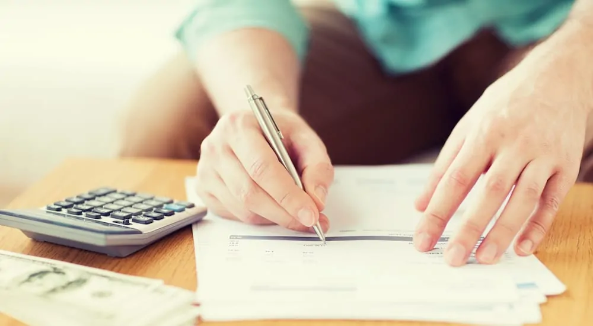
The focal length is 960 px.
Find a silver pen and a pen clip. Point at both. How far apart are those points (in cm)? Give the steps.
Silver pen: pixel (276, 141), depth ≈ 68.6 cm
Pen clip: pixel (271, 118), depth ≈ 69.6 cm
Difference in the image plane ≈ 1.8 cm
Depth difference = 69.6 − 68.6 = 1.0 cm
Distance = √(difference in the image plane² + depth difference²) = √(1.8² + 1.0²) = 2.1 cm
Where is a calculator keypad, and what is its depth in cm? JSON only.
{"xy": [120, 206], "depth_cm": 69.1}
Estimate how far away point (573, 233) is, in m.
0.710
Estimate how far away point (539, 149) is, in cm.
67.4
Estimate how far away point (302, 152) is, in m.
0.710
